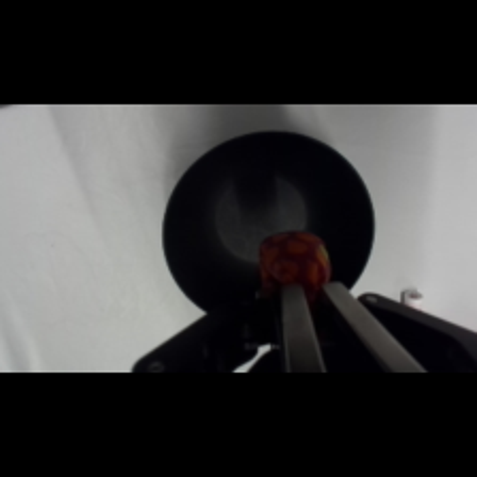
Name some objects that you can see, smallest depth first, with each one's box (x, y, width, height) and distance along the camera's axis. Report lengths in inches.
1. black bowl: [164, 132, 211, 179], 10.0 in
2. small white object: [402, 290, 22, 21], 11.5 in

